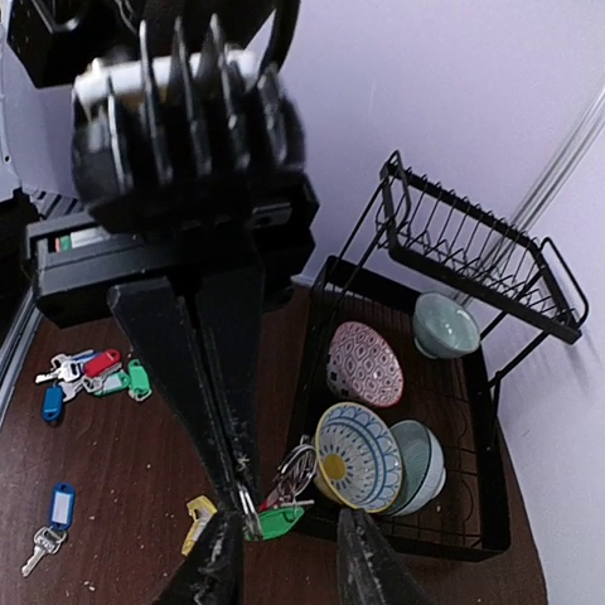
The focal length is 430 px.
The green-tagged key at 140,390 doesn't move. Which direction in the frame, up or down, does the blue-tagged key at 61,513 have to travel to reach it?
up
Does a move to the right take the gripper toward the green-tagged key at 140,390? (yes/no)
No
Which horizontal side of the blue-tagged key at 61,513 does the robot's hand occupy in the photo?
right
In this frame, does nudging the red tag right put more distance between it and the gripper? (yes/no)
No
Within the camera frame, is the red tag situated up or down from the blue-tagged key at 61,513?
up
